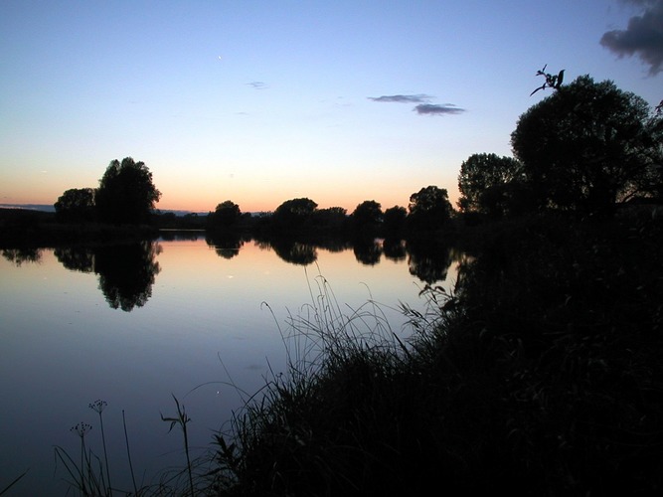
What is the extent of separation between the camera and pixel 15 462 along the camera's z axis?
4.52 meters

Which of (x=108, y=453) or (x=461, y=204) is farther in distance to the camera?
(x=461, y=204)

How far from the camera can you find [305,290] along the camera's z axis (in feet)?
49.2

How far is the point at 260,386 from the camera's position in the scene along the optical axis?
6480 mm

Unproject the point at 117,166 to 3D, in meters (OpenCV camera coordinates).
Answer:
(-29.10, -11.17, 62.47)

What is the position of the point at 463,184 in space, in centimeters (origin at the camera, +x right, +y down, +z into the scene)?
(1788, -867, 6206)

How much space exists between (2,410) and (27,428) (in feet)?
2.68

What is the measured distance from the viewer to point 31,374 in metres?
7.12

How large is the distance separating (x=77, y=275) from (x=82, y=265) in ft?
15.3

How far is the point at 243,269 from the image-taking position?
22938mm

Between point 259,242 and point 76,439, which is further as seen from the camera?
point 259,242

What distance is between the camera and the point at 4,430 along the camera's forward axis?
16.9ft

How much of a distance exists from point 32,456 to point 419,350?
13.4 feet

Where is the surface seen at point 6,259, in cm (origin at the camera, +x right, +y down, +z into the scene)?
(-1837, 65, 2592)

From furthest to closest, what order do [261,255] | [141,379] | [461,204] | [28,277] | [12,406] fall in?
[461,204]
[261,255]
[28,277]
[141,379]
[12,406]

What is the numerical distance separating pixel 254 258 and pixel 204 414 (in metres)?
25.1

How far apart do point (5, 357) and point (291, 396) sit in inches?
260

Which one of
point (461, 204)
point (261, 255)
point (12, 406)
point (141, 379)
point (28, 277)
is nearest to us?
point (12, 406)

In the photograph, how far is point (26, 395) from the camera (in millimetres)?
6281

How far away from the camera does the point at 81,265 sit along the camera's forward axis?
23.4m

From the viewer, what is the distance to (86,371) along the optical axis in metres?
7.37

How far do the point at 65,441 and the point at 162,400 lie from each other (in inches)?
53.6

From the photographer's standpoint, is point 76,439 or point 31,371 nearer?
point 76,439
